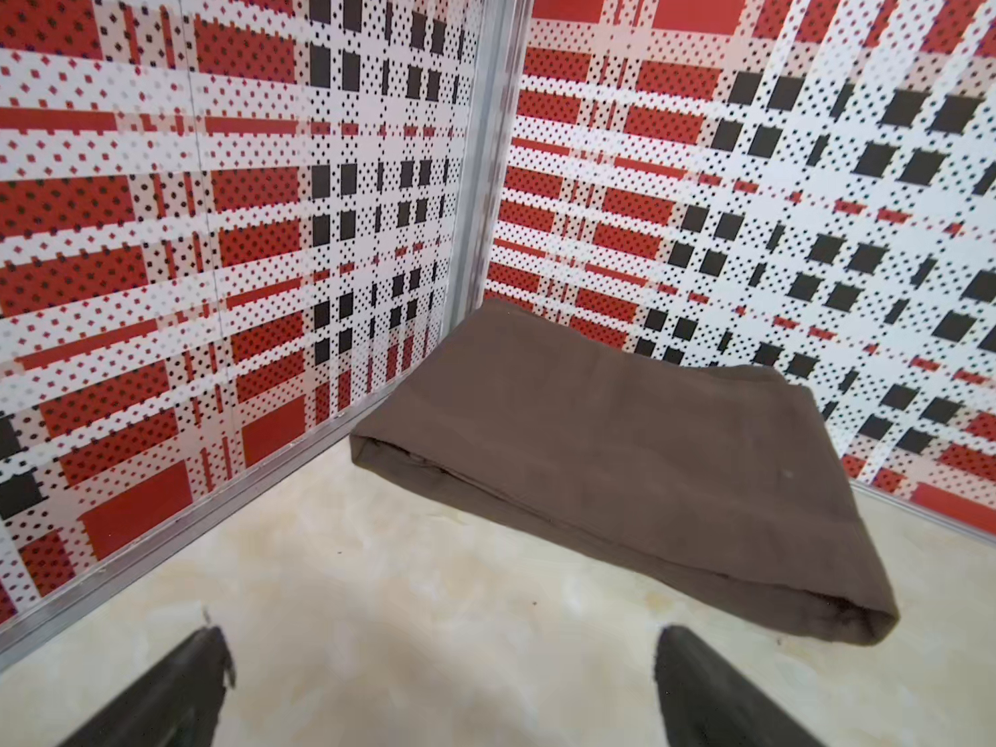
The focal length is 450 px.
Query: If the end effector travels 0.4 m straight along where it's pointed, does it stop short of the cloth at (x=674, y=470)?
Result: no
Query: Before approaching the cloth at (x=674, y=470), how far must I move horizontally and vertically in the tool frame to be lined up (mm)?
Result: You'd move 175 mm right and 107 mm down.
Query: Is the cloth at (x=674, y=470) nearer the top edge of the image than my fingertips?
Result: Yes.
